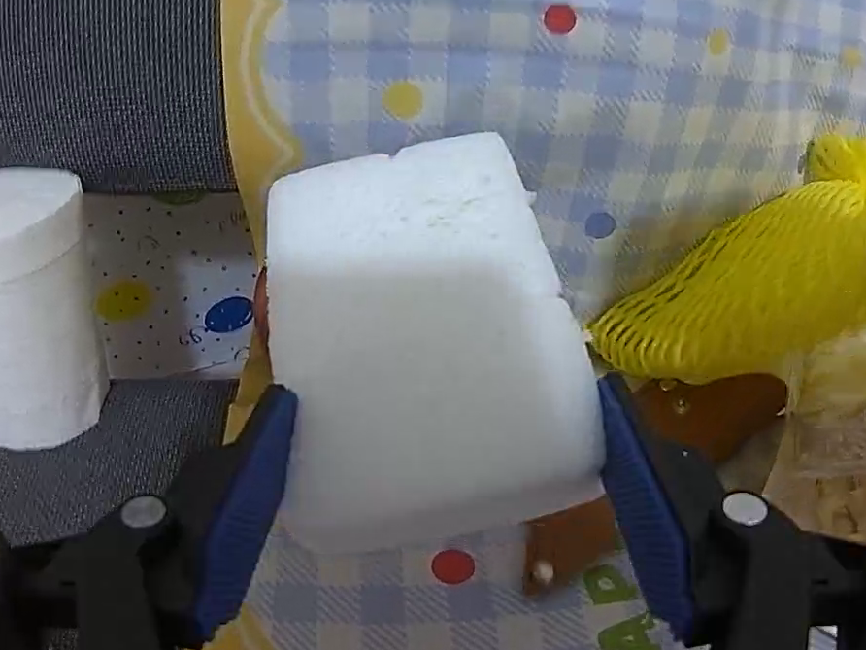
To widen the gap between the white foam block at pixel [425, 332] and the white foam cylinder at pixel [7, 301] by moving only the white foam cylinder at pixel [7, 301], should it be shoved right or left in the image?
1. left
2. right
1
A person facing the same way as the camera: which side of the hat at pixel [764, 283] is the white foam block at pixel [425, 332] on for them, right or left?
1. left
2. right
1
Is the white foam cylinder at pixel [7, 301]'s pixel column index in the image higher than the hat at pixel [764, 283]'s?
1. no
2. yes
1
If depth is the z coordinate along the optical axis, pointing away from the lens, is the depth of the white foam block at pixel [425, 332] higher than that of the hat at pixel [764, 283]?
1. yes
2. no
2
